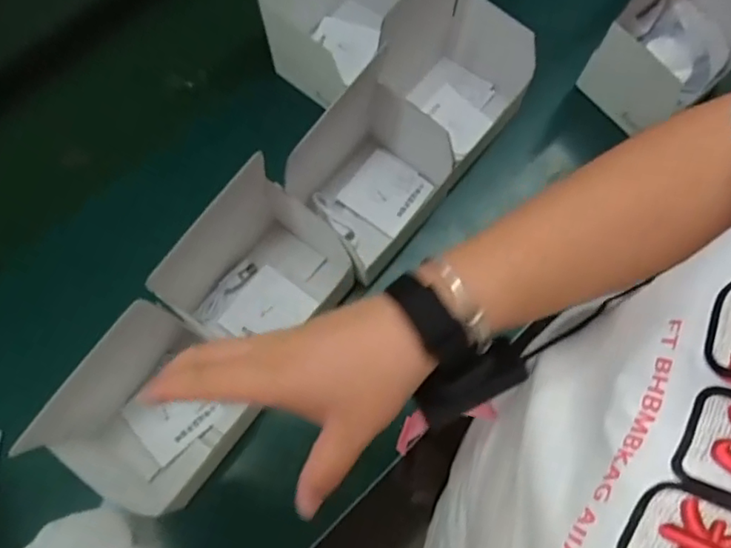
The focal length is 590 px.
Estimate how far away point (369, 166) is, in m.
0.58
